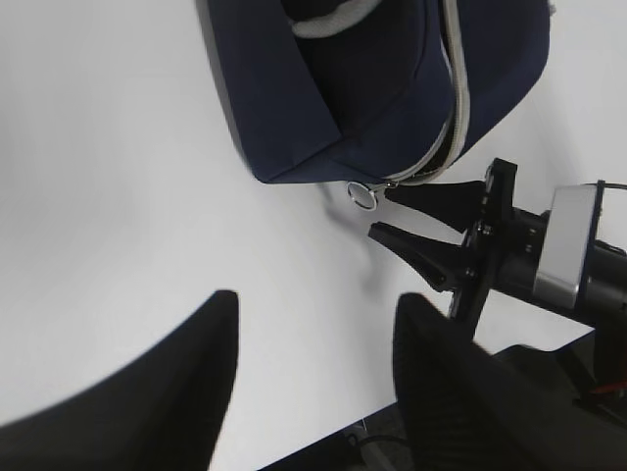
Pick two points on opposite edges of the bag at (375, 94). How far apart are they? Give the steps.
True size ≈ 21.5 cm
Endpoints: (227, 94), (524, 94)
Size in the image = 524 − 227 = 297 px
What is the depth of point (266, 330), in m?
0.394
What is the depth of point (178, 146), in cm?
38.5
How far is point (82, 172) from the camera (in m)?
0.353
